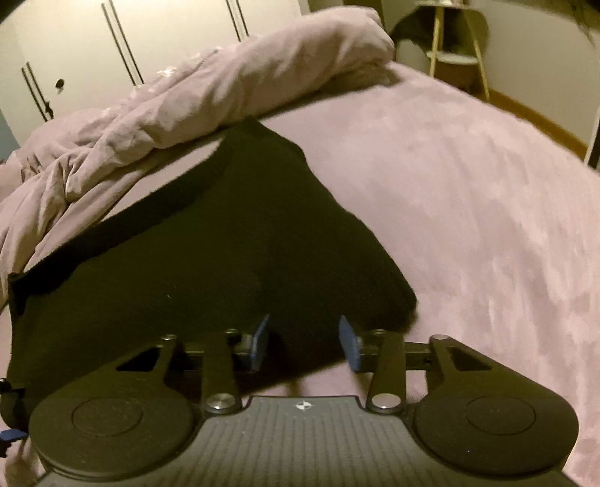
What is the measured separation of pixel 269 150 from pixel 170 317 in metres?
0.188

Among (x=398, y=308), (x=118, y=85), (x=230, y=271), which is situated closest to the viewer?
(x=398, y=308)

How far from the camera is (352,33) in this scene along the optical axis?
0.394m

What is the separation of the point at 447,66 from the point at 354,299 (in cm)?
198.0

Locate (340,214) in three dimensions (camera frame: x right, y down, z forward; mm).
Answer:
(27, -29, 204)

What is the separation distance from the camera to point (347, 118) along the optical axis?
395mm

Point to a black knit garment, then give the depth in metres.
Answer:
[210,262], 0.193 metres

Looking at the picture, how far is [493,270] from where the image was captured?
7.10 inches

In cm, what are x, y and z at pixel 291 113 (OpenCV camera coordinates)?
(-2.2, -25.7, 46.5)

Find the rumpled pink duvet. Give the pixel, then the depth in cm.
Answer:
(188,101), 41.9 cm

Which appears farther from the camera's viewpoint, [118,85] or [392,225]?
[118,85]

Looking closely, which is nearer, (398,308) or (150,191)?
(398,308)

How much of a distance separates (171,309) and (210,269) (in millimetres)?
40

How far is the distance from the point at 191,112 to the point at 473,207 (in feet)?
1.532

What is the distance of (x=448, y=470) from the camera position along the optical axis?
0.108 ft

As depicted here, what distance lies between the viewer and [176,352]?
7.9cm

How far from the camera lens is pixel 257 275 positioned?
0.580ft

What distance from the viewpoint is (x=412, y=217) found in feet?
0.771

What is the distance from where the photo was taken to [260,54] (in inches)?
15.84

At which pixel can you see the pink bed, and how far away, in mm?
(469, 225), 214 mm
